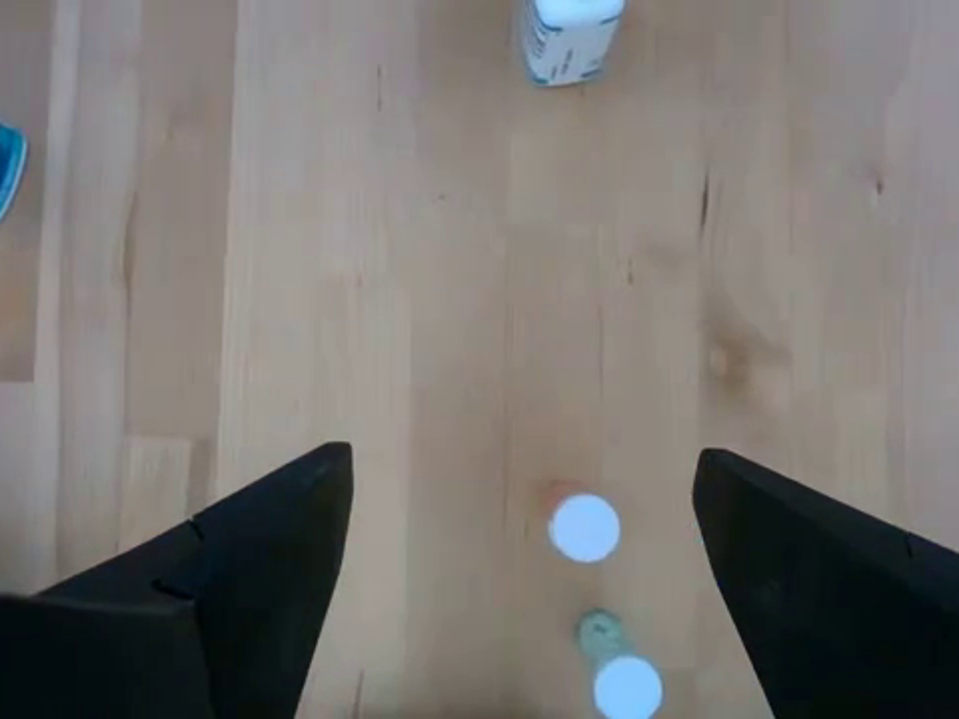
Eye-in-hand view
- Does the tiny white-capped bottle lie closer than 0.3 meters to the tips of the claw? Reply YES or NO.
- YES
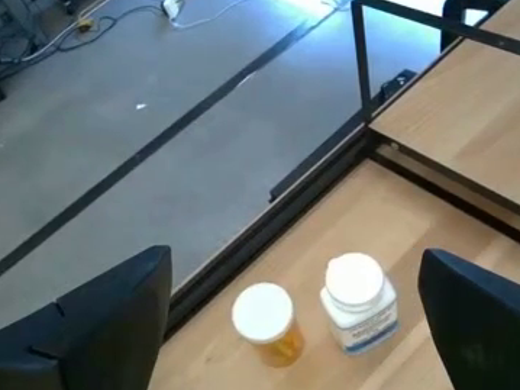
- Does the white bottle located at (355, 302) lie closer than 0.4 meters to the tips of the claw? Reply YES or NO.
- YES
